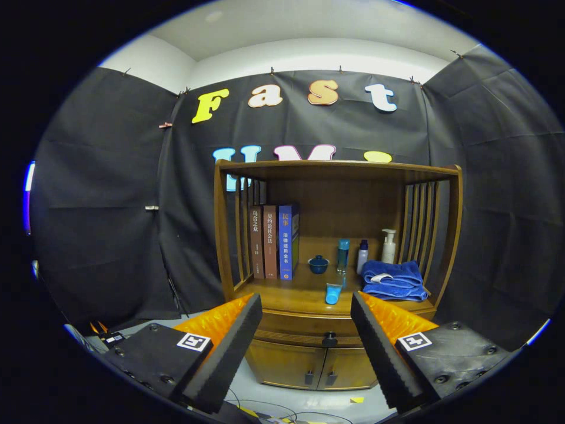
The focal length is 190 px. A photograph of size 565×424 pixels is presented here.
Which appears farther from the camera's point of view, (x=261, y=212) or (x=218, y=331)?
(x=261, y=212)

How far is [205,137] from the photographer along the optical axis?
132.2 cm

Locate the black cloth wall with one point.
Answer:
(103, 195)

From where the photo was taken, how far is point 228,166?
0.449 meters

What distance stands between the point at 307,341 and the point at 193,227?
1.221 meters

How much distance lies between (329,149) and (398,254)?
0.799 m

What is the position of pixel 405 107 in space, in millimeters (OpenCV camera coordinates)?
(807, -852, 936)

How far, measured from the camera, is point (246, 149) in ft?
4.081

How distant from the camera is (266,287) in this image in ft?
1.826

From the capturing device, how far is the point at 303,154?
1.148 m

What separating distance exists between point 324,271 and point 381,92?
1.364 meters

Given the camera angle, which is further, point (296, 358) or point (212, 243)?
point (212, 243)

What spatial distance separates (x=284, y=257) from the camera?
61.6cm

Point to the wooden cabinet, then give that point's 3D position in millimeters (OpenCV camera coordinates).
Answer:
(338,271), at (202, 252, 655)

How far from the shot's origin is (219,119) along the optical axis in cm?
129.8

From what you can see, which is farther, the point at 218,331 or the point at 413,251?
the point at 413,251

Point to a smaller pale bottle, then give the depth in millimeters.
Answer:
(362, 256), 612 millimeters

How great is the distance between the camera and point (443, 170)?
12.63 inches

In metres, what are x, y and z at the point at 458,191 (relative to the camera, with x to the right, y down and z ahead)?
(0.410, -0.063, 0.311)

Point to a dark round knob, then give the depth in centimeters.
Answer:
[330, 339], 37.0 centimeters

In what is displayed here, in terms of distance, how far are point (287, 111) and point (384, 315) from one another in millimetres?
1388
